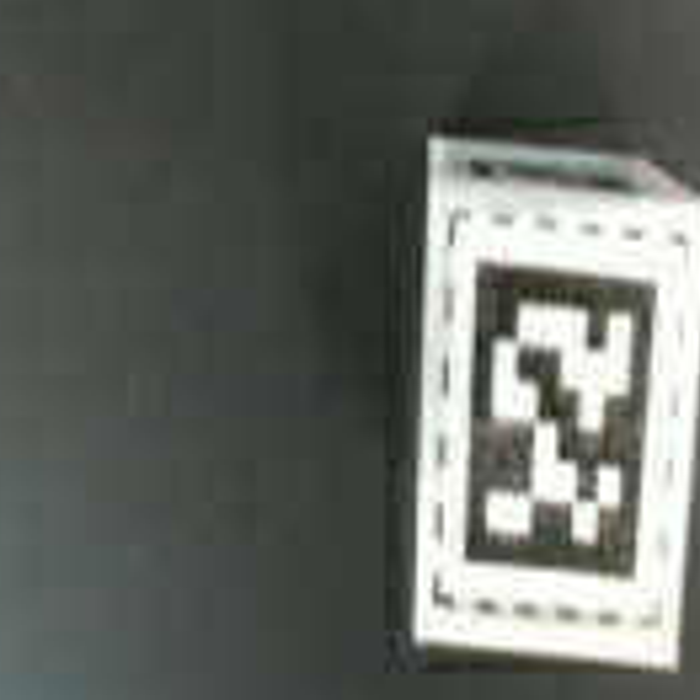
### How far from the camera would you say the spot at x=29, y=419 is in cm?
Roughly 13.0 cm.

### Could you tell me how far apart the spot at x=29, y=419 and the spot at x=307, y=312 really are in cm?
4.2 cm

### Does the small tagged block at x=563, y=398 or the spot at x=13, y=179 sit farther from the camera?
The spot at x=13, y=179 is farther.

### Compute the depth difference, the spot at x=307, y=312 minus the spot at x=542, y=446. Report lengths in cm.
3.0 cm more distance.

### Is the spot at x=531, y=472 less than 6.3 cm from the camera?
no

